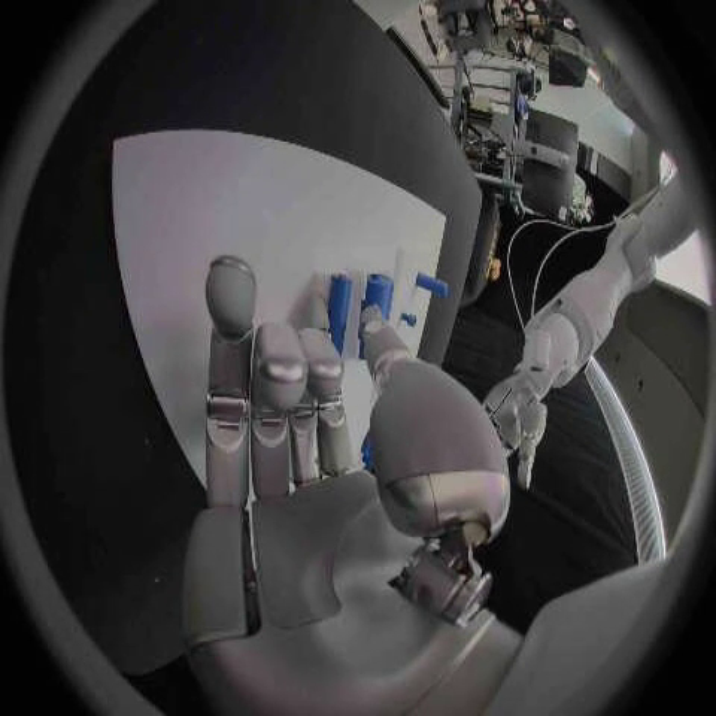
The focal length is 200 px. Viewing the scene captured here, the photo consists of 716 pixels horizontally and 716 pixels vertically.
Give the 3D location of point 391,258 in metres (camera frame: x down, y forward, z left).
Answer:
(-0.084, 0.201, -0.042)

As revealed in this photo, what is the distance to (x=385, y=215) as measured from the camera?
17.1 cm

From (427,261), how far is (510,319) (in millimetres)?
3096

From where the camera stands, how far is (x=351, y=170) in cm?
12.6

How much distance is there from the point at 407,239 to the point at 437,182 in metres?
0.12

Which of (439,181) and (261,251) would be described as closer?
(261,251)

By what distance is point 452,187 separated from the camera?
284 millimetres

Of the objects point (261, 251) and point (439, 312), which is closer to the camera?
point (261, 251)

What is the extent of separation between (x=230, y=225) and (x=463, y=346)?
204.6 cm

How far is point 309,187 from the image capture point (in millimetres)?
108

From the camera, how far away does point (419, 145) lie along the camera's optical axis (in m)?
0.18

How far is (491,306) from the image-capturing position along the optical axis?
256.9 cm

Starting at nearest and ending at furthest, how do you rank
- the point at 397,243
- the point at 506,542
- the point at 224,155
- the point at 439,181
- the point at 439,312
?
1. the point at 224,155
2. the point at 397,243
3. the point at 439,181
4. the point at 439,312
5. the point at 506,542

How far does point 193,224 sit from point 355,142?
12.3cm

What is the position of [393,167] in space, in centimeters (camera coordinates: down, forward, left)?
(-14.8, 16.0, -4.0)

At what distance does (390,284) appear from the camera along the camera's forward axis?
0.520ft

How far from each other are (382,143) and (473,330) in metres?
2.40

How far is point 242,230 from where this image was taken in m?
0.09

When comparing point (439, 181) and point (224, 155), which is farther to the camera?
point (439, 181)

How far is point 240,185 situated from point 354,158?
91 mm

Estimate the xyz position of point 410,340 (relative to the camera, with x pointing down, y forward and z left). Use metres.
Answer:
(-0.023, 0.334, -0.101)

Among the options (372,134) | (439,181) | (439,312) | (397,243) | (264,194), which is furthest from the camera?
(439,312)

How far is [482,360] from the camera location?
165.3 centimetres
